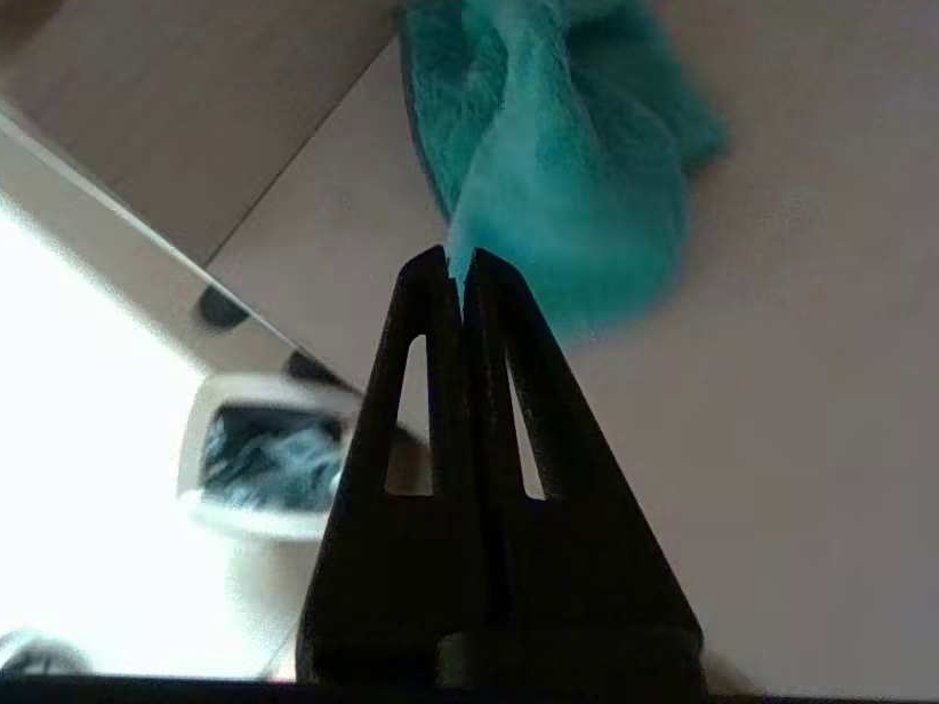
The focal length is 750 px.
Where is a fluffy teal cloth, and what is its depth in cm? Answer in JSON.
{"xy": [568, 130], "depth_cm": 25.8}
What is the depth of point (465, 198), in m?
0.286
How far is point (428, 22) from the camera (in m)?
0.317
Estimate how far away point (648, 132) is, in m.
0.280
